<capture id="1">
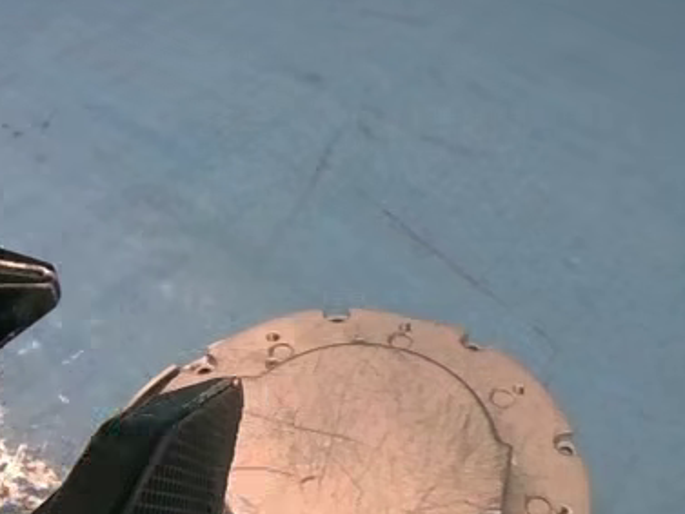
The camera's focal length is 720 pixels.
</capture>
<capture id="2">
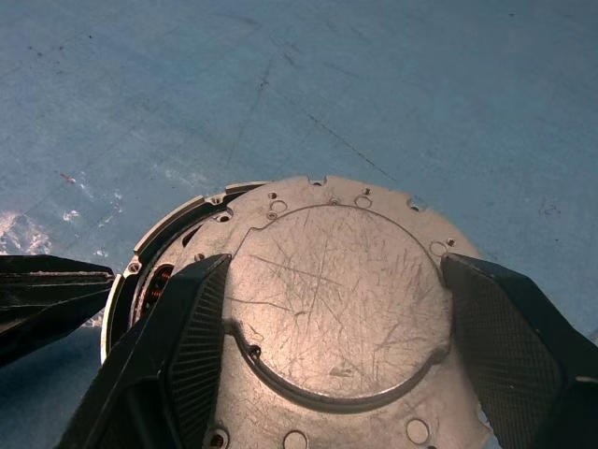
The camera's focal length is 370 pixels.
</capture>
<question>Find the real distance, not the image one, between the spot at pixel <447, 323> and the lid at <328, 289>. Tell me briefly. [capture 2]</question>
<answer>It's about 3 cm.</answer>
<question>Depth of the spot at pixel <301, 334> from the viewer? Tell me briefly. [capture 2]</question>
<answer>The depth is 9 cm.</answer>
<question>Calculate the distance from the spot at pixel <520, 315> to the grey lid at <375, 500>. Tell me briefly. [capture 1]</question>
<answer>Somewhere around 11 cm.</answer>
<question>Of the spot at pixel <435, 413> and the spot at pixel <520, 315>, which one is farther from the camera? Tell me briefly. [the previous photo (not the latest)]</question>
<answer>The spot at pixel <520, 315> is deeper.</answer>
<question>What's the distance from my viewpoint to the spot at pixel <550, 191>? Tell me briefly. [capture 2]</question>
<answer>About 21 cm from the camera.</answer>
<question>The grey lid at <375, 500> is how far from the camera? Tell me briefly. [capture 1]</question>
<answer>It's about 14 cm away.</answer>
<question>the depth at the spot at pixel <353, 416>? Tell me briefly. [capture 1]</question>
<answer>15 cm, roughly.</answer>
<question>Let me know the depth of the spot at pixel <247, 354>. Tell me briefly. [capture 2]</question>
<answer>Estimated at 9 cm.</answer>
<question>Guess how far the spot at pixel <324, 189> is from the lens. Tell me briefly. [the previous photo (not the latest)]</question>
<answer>Approximately 28 cm.</answer>
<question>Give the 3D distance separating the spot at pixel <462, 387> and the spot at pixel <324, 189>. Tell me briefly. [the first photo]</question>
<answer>It's about 14 cm.</answer>
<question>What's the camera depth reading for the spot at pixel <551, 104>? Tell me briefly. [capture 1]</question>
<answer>32 cm from the camera.</answer>
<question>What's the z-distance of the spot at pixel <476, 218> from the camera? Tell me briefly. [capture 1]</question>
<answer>Somewhere near 27 cm.</answer>
